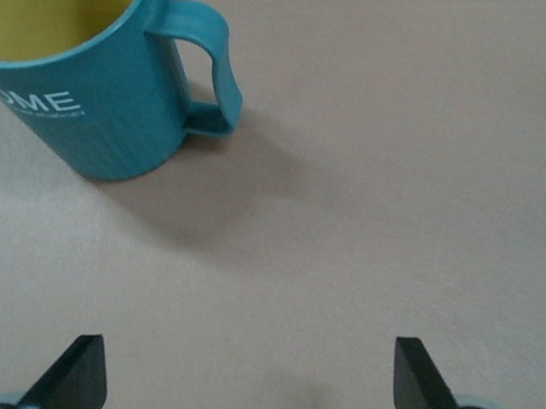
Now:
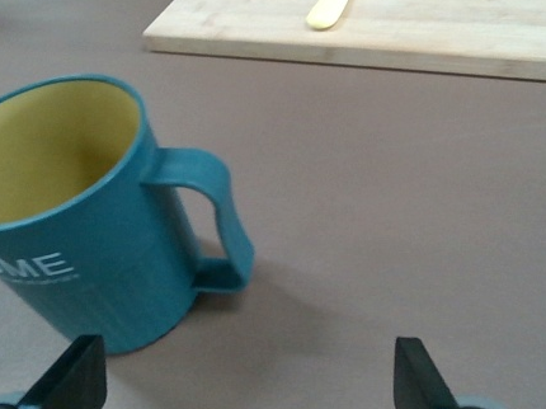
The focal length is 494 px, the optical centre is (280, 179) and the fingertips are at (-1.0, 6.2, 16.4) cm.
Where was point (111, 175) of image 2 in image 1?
[118, 24]
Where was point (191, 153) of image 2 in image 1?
[192, 5]
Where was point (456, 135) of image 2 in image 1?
[448, 4]
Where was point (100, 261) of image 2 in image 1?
[105, 101]
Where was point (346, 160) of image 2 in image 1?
[338, 18]
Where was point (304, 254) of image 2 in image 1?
[288, 107]
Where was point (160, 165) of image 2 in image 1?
[163, 16]
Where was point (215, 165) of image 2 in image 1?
[215, 20]
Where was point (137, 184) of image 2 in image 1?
[141, 33]
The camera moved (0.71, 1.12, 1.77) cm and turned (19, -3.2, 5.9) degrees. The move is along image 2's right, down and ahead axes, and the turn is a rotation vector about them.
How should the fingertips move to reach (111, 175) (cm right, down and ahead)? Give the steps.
In image 1: (118, 24)
Lens distortion: small
With the camera's turn undone = (118, 24) rotated by (-19, 3.2, -5.9) degrees = (148, 208)
Disparity in x = 148 − 111 = 37 px
Pixels from centre = 148 − 280 = -132 px
Depth = (focal length × move right − pixels from centre × move ahead) ÷ disparity = (494 × 0.71 − (-132) × 1.77) ÷ 37 = (350.74 − (-233.64)) ÷ 37 = 584.38 ÷ 37 = 15.8 cm
Right of the camera = (x − centre x) × depth ÷ focal length = (111 − 280) × 15.8 ÷ 494 = -5.4 cm
Down from the camera = (y − centre y) × depth ÷ focal length = (175 − 179) × 15.8 ÷ 494 = -0.1 cm
From the fingertips = (right, down, depth) − fingertips = (-5.4, -0.1, 15.8) − (-1.0, 6.2, 16.4) = (-4.4, -6.3, -0.6) cm
Is that point where the fingertips would close? no
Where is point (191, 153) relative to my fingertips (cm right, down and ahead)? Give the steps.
In image 1: (192, 5)
Lens distortion: small
With the camera's turn undone = (192, 5) rotated by (-19, 3.2, -5.9) degrees = (216, 184)
Disparity in y = 184 − 153 = 31 px
Pixels from centre = 184 − 179 = 5 px
Depth = (focal length × move down − pixels from centre × move ahead) ÷ disparity = (494 × 1.12 − 5 × 1.77) ÷ 31 = (553.28 − 8.85) ÷ 31 = 544.43 ÷ 31 = 17.6 cm
Right of the camera = (x − centre x) × depth ÷ focal length = (191 − 280) × 17.6 ÷ 494 = -3.2 cm
Down from the camera = (y − centre y) × depth ÷ focal length = (153 − 179) × 17.6 ÷ 494 = -0.9 cm
From the fingertips = (right, down, depth) − fingertips = (-3.2, -0.9, 17.6) − (-1.0, 6.2, 16.4) = (-2.2, -7.1, 1.2) cm
Is that point where the fingertips would close? no
